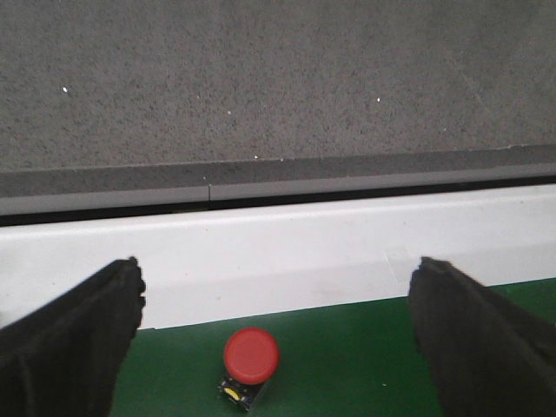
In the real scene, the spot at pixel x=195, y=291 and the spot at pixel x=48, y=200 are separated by 19.4 centimeters, point to point.
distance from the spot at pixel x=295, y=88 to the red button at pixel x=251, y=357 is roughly 37.0 centimeters
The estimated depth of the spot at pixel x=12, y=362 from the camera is 6.2 centimeters.
